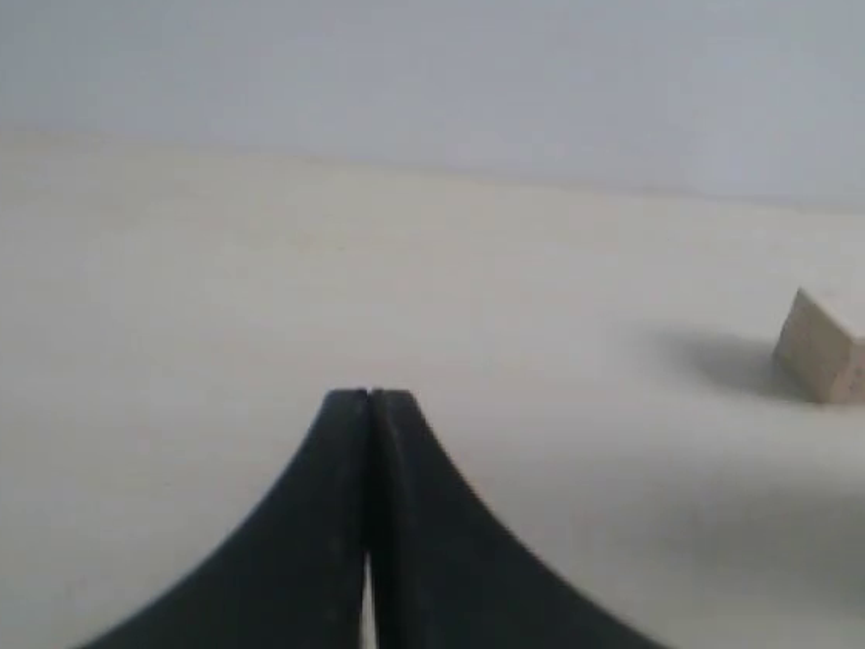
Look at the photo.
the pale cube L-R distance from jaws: 26.9 cm right
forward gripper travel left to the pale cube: 30.6 cm
